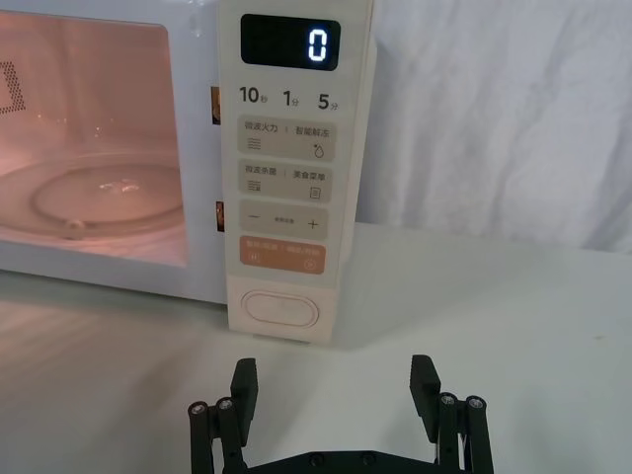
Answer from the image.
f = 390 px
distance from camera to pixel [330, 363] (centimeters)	29.6
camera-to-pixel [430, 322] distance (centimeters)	34.7
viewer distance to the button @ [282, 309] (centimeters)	28.3
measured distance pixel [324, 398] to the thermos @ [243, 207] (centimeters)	No thermos in this image.
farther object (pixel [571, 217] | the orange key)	pixel [571, 217]
